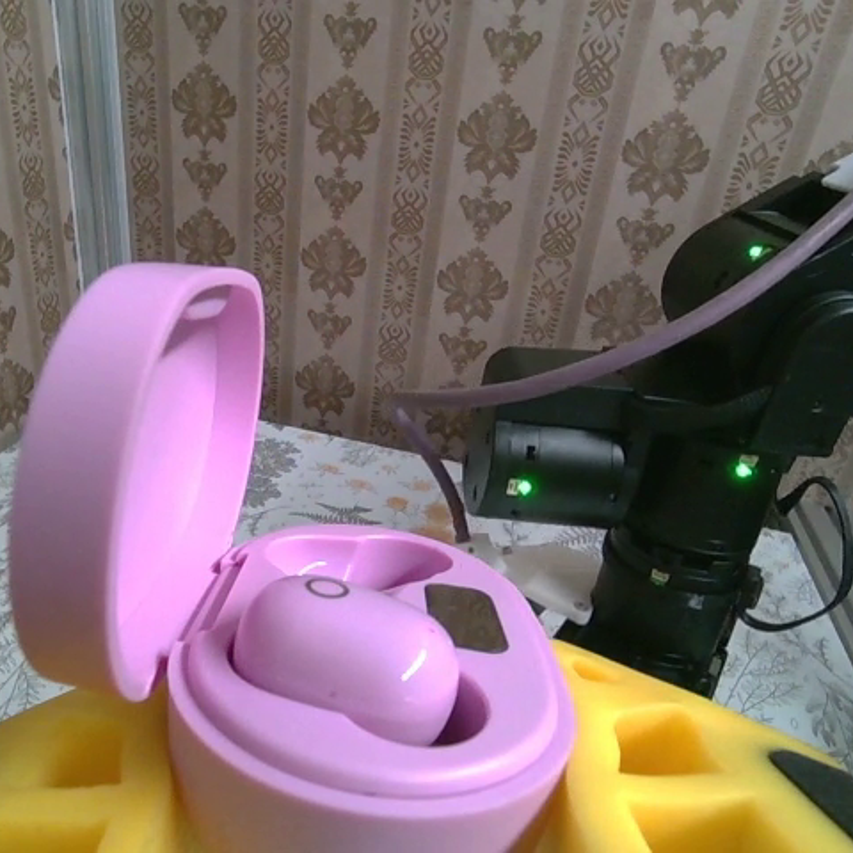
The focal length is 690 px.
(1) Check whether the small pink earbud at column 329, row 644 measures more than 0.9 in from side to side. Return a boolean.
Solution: False
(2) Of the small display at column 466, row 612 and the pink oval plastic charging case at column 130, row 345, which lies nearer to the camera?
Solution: pink oval plastic charging case
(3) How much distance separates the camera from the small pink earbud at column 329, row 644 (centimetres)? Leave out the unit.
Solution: 6.5
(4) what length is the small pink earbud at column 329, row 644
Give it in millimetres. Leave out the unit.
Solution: 22
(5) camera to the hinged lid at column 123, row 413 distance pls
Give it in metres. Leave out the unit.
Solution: 0.058
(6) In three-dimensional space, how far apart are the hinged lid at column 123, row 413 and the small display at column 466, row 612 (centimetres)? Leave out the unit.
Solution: 4.7
